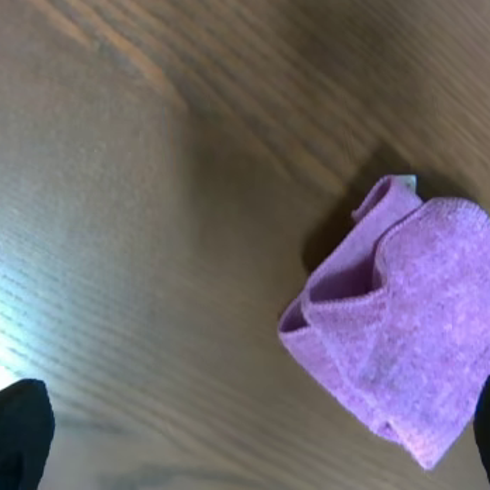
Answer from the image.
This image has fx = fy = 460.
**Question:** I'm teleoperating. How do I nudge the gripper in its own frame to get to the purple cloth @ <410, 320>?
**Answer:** Right by 9.7 cm; down by 10.0 cm; forward by 16.3 cm.

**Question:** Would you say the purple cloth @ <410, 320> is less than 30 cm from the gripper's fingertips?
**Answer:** Yes.

